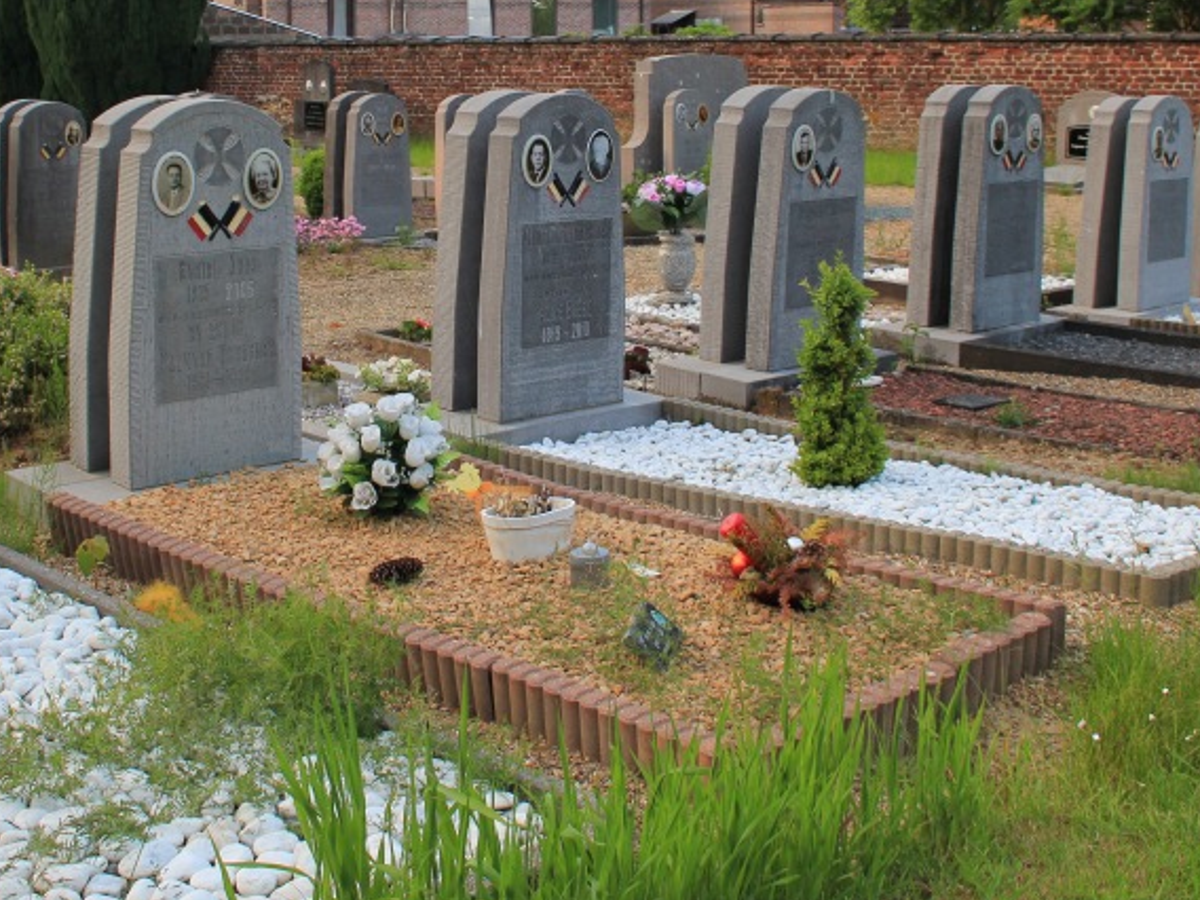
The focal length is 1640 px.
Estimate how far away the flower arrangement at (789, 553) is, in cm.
454.7
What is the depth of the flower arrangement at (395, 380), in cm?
643.0
